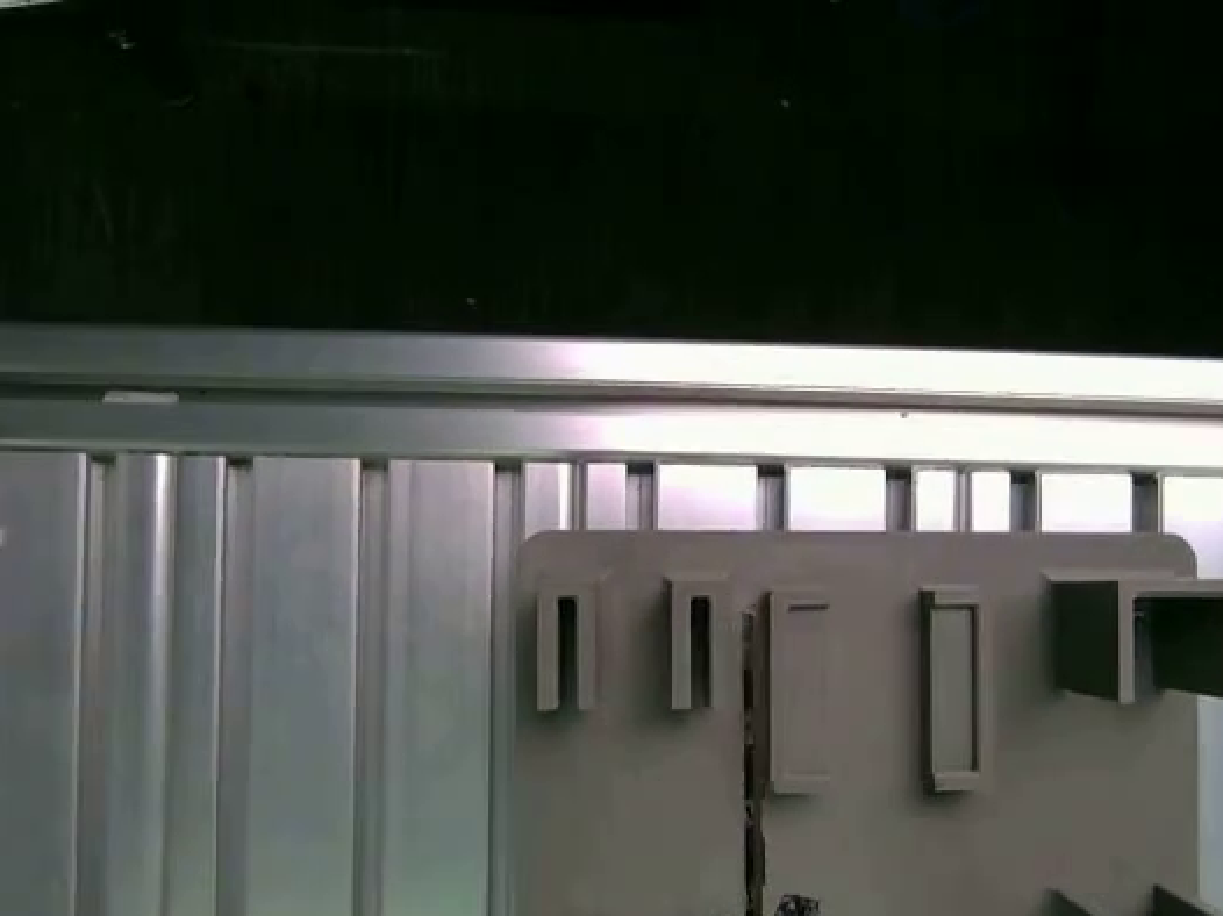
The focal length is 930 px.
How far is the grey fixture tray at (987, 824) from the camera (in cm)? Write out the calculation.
Real span ≈ 20.8 cm
Opposite edges: (512, 791), (1195, 796)
Apparent span = √((1195 − 512)² + (796 − 791)²) = 683 px
Depth = focal length × real span ÷ apparent span = 930 × 20.8 ÷ 683 = 28.3 cm
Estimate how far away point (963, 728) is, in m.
0.267
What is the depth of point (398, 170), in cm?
105.3
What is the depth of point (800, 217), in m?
1.092
